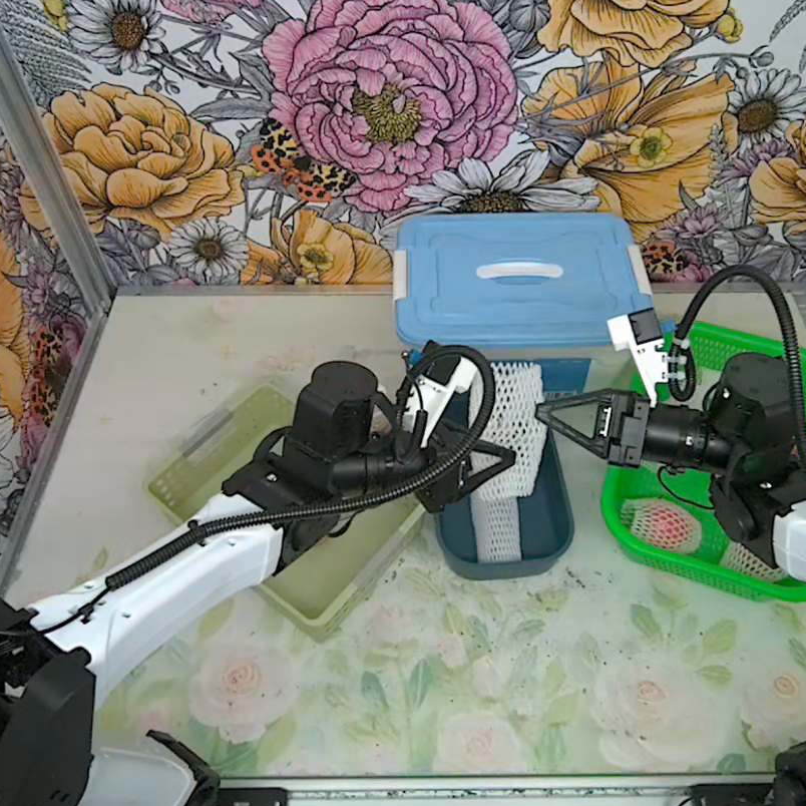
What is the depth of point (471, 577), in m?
0.925
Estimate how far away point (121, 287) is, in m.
1.283
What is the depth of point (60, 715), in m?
0.411
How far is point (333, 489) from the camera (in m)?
0.641
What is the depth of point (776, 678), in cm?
84.9
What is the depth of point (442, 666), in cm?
85.9
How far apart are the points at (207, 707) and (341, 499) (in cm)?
36.8
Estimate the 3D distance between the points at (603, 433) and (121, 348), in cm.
79.2
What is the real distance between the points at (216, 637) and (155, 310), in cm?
56.6
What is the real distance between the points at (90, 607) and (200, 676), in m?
0.437
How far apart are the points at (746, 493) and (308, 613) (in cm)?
46.1
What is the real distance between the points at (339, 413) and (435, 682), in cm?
39.7
